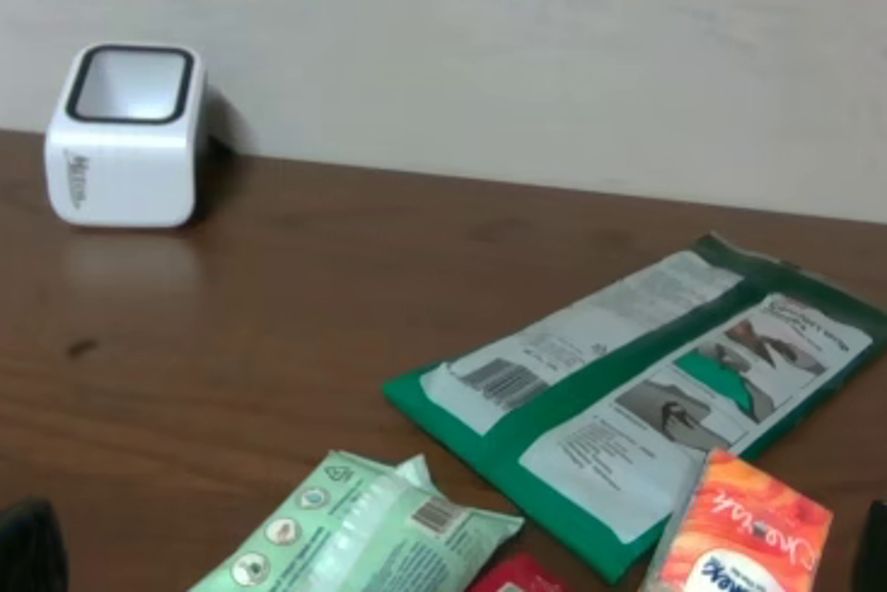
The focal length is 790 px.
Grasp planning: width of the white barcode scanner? 91 mm
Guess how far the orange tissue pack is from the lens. 268 mm
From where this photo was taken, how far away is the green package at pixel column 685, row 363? 398 mm
